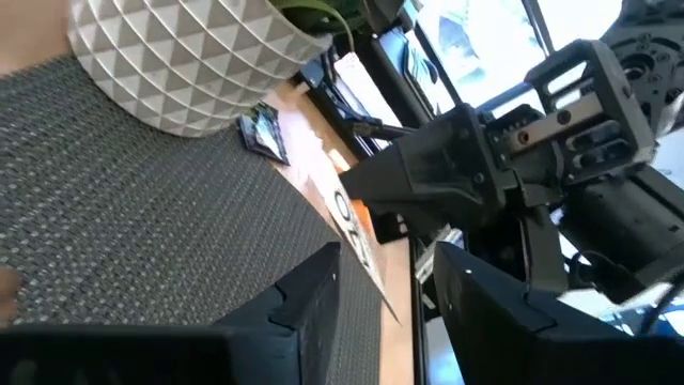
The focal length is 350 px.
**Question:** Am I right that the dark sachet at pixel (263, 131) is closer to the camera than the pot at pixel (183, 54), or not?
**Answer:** No

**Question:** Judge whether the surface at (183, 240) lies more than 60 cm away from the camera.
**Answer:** No

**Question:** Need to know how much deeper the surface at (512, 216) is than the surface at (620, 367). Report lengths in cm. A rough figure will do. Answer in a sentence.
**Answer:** That's about 16 cm.

